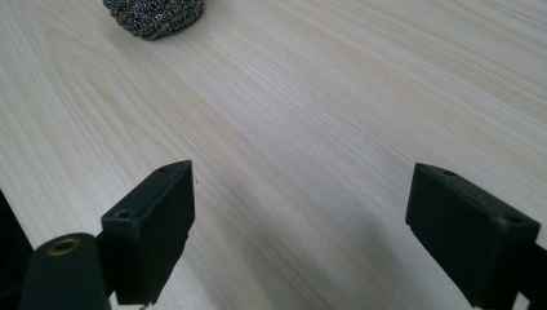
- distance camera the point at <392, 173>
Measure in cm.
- Close to 12.8cm.
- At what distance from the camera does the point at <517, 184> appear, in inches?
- It's roughly 4.7in from the lens.
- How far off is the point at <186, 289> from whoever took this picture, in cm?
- 11.8cm from the camera.
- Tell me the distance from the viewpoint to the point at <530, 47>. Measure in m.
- The depth is 0.147m.
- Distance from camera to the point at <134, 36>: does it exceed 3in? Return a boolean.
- true
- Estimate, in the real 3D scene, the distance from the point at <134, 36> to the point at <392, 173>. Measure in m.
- The distance is about 0.175m.
